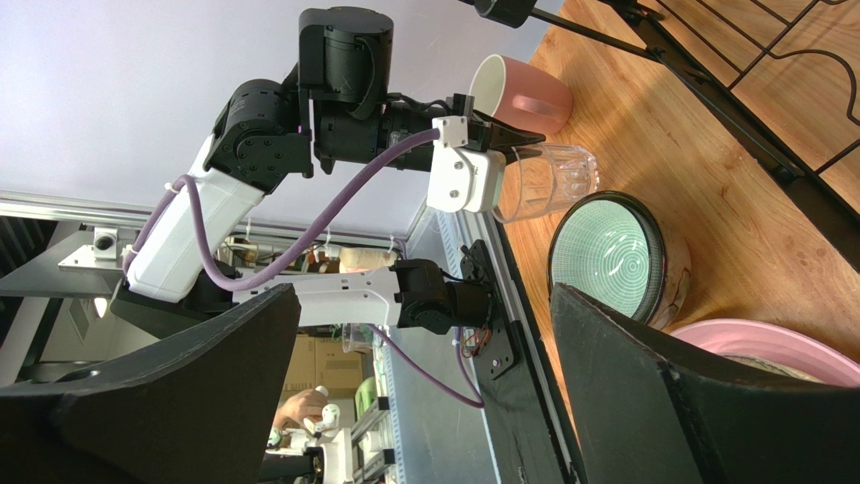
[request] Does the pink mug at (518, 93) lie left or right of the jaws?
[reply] Right
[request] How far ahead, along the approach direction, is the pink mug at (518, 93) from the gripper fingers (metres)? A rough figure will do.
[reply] Around 0.33 metres
